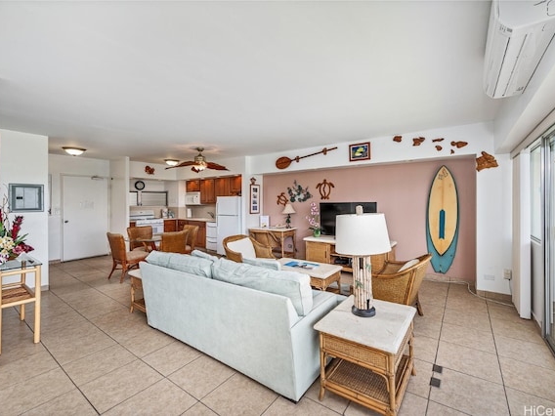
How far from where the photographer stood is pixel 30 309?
353 cm

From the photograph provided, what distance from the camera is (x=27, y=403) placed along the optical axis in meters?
1.87

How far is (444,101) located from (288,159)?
311 cm

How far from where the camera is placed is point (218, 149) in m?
5.41

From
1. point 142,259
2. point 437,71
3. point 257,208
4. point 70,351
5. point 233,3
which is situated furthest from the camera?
point 257,208

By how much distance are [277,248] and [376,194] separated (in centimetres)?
254

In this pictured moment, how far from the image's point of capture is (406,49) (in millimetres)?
1816

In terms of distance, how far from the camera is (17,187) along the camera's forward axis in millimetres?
4110

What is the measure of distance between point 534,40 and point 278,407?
8.48ft

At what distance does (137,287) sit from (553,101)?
14.4 ft

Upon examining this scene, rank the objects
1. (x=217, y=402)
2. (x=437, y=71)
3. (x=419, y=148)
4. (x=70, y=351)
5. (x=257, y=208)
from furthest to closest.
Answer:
(x=257, y=208)
(x=419, y=148)
(x=70, y=351)
(x=437, y=71)
(x=217, y=402)

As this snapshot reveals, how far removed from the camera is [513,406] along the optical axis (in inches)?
64.2

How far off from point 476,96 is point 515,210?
158 cm

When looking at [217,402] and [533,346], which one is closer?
[217,402]

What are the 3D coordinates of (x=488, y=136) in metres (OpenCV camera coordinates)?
(2.87, -0.98, 3.40)

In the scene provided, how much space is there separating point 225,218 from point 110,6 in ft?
17.1

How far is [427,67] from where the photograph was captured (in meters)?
2.06

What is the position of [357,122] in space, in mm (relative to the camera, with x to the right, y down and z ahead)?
(1095, -1166, 3509)

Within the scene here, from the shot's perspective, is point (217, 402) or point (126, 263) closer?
point (217, 402)

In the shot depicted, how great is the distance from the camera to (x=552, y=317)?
2294 mm

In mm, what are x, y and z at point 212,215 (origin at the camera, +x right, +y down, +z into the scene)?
(-1884, 214, 7800)

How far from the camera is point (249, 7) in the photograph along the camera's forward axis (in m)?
1.46

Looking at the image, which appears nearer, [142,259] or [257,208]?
[142,259]
